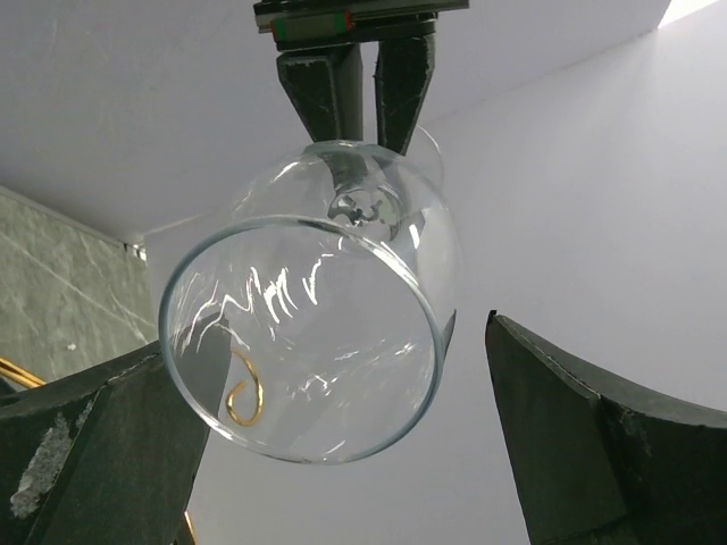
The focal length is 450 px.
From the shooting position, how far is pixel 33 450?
6.5 cm

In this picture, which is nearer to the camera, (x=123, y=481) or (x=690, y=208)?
(x=123, y=481)

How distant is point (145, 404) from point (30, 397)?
0.022m

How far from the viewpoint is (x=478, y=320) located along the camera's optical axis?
2.021 ft

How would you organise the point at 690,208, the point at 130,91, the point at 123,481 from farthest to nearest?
the point at 690,208 > the point at 130,91 > the point at 123,481

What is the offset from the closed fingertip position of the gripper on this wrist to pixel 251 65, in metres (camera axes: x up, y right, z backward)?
(0.248, -0.129, -0.348)

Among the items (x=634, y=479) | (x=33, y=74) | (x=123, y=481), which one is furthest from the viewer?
(x=33, y=74)

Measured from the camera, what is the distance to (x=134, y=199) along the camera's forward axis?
0.646 m

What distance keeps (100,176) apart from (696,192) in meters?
0.795

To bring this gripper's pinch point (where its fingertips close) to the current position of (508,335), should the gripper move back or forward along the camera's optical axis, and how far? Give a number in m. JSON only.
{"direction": "back", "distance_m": 0.024}

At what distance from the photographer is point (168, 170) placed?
612 mm

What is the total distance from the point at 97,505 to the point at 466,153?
2.198 feet

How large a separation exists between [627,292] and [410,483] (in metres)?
0.378

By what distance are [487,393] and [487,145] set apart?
1.195 ft

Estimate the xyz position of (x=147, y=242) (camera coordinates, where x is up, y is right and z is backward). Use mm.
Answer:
(46, -376, -744)

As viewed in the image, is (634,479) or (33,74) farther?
(33,74)

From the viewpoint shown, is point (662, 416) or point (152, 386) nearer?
point (662, 416)

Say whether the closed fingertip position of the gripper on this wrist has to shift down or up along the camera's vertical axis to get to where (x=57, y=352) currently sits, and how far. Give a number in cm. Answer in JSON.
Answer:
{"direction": "down", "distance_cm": 7.2}

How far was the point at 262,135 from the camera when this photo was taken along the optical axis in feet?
2.002

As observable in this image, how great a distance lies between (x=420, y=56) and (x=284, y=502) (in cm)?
59.4

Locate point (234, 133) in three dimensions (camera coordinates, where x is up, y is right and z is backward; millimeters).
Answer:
(181, -182, -590)

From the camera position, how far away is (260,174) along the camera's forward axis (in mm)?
691

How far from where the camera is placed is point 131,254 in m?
0.716

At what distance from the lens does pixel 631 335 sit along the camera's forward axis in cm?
56.9

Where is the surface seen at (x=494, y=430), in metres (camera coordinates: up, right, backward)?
(-0.208, 0.158, -0.574)

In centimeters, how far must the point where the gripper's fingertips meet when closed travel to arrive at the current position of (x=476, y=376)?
48.6

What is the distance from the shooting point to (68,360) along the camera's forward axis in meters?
0.496
